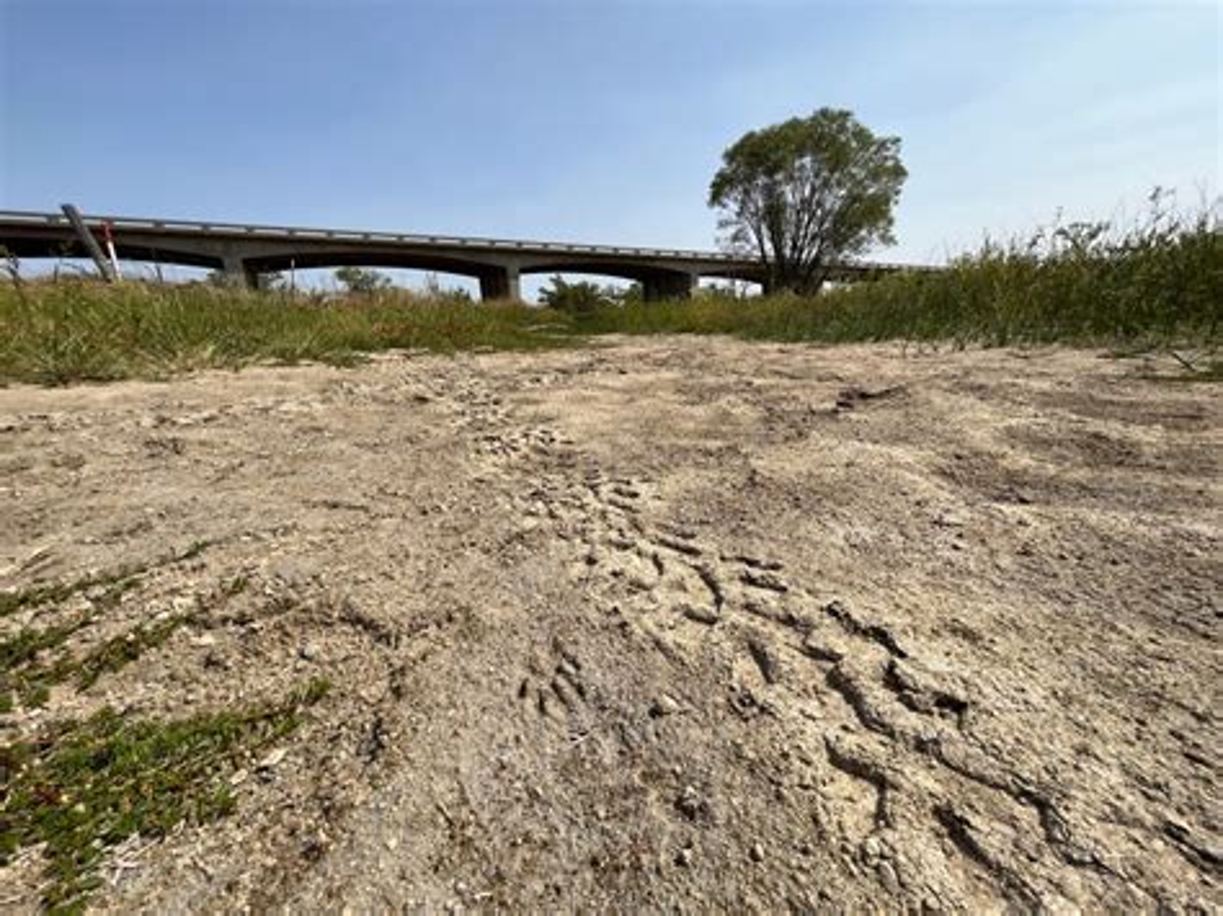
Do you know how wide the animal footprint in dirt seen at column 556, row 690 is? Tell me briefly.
I'd estimate 6.5 centimeters.
